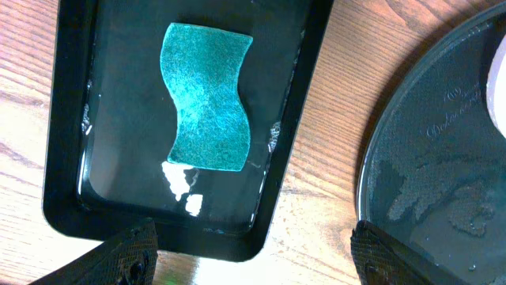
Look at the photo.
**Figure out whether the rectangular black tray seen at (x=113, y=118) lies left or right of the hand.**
Confirmed: left.

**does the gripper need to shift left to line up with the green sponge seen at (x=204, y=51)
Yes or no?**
yes

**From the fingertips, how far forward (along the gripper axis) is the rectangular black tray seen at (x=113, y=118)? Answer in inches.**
The rectangular black tray seen at (x=113, y=118): 5.7 in.

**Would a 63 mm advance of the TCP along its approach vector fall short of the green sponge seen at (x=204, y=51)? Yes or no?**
yes

